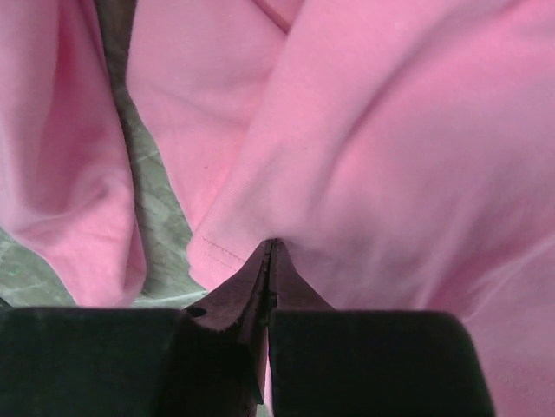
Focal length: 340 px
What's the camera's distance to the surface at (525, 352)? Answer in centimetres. 13.7 cm
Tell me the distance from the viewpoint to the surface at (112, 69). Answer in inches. 5.4 in
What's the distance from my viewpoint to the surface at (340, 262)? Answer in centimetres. 13.8 cm
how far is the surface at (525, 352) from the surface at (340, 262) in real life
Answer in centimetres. 8.3 cm
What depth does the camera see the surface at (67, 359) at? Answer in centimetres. 3.1 cm
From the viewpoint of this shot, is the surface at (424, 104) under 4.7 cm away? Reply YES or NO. NO
